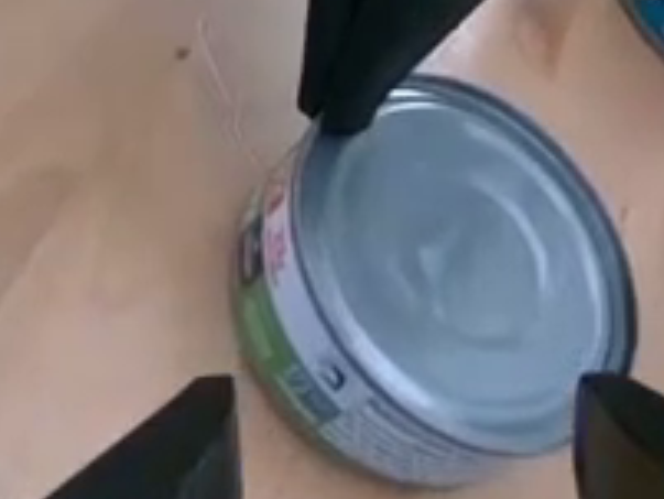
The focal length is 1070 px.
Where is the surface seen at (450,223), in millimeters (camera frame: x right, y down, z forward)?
(25, -6, 229)

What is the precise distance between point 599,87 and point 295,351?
0.162m

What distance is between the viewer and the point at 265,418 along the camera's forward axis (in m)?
0.219

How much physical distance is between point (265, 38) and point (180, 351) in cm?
8.9

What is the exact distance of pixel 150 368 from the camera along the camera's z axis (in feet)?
0.692

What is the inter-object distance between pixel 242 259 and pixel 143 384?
0.035 m

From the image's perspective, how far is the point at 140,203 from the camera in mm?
227

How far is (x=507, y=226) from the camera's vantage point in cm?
23.6

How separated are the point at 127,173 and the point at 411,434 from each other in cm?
8.1

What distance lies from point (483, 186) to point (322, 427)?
6.4 cm

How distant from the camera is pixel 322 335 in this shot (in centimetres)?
20.4

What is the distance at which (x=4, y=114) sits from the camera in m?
0.219

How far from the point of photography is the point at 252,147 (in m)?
0.249

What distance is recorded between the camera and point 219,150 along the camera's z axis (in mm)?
243

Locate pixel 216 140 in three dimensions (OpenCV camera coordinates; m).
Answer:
(-0.026, -0.025, 0.244)

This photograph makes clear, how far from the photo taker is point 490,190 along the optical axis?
0.780 feet

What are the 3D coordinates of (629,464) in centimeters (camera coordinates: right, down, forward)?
(2.5, 1.8, 9.1)
